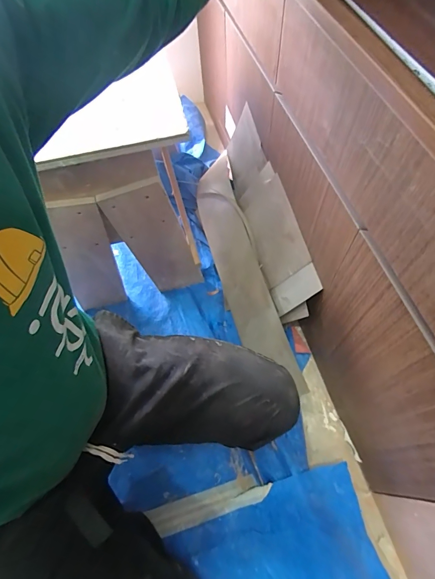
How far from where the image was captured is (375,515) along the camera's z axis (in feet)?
2.392

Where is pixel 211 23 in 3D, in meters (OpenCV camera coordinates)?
(-0.019, -0.886, 1.107)

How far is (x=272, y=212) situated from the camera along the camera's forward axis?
85.0 cm

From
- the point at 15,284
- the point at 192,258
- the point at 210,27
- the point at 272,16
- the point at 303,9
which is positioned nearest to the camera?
the point at 15,284

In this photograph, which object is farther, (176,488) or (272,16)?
(176,488)

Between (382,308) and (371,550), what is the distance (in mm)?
547

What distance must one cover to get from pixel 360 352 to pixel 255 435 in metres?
0.250

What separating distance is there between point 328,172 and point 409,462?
501mm

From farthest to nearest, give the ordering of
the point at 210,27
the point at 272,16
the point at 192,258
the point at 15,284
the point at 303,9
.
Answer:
the point at 210,27
the point at 192,258
the point at 272,16
the point at 303,9
the point at 15,284

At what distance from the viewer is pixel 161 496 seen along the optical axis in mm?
774

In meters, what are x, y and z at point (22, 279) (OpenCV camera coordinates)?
(-0.153, -0.008, 0.262)

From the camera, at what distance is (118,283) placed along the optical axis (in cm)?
95.3

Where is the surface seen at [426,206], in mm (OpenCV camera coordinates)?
(236, -93, 376)

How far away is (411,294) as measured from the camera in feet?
1.428

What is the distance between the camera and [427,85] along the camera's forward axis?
0.372 m

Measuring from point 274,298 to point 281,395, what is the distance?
12.11 inches

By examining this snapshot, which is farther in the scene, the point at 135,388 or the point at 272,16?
the point at 272,16

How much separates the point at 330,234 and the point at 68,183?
0.513 meters

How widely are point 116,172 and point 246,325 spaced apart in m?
0.500

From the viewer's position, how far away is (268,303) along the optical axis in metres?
0.836

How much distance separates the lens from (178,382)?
55.5 cm

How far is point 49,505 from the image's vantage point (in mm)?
402

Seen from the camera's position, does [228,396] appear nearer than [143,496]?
Yes
